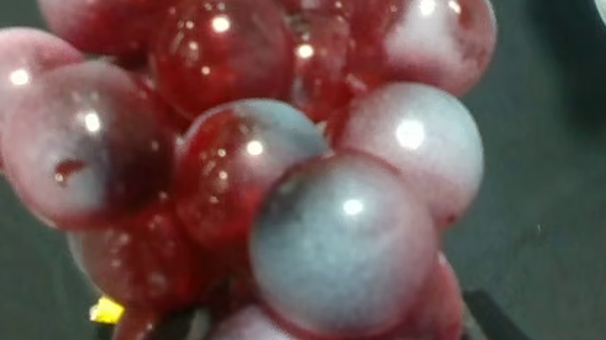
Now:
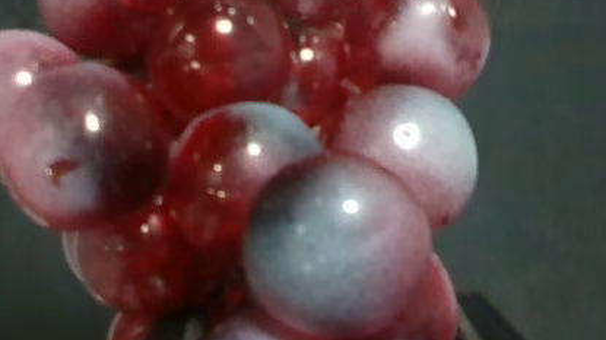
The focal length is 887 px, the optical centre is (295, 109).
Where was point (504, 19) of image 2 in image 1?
out of view
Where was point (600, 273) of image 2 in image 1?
[501, 83]
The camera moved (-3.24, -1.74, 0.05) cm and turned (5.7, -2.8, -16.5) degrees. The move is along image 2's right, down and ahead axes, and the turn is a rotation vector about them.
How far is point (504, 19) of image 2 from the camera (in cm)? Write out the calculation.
Match in image 1: out of view, so can't triangulate
Estimated depth: about 46.9 cm
